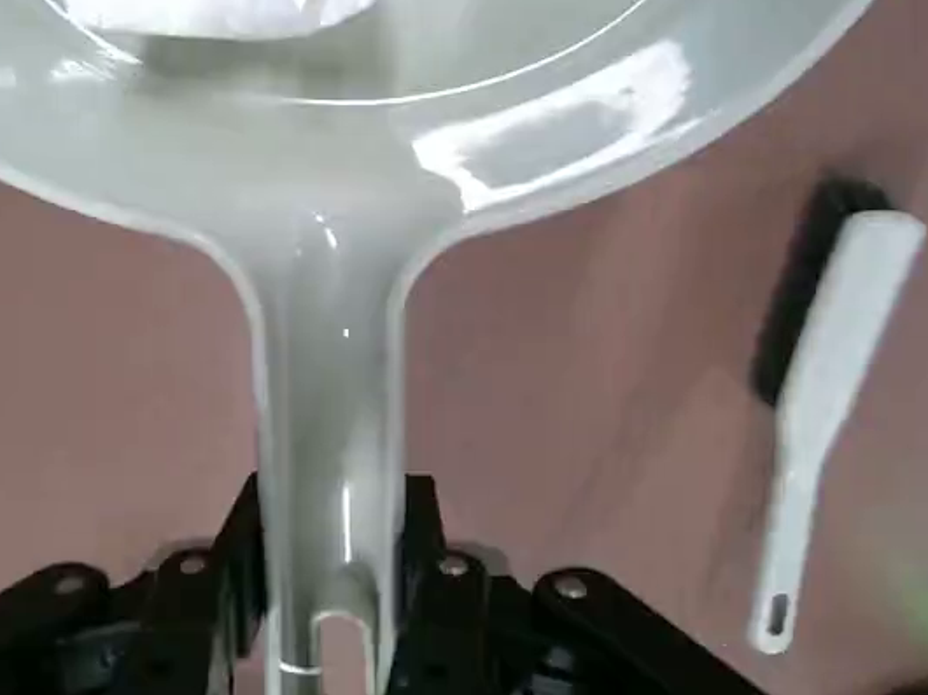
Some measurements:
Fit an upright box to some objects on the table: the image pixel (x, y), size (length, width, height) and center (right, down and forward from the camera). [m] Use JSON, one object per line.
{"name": "white brush", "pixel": [874, 252], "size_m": [0.336, 0.038, 0.054], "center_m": [0.211, 0.060, 0.465]}

